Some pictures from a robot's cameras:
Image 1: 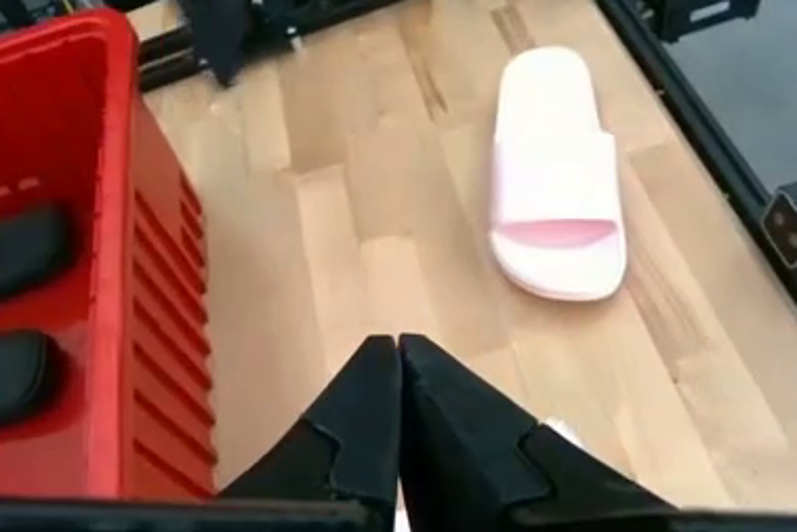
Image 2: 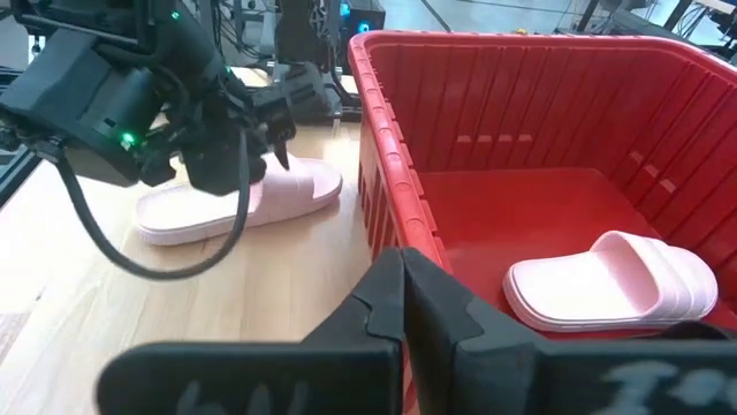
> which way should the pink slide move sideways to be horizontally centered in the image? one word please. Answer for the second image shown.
Left.
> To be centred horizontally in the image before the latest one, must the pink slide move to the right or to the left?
Left.
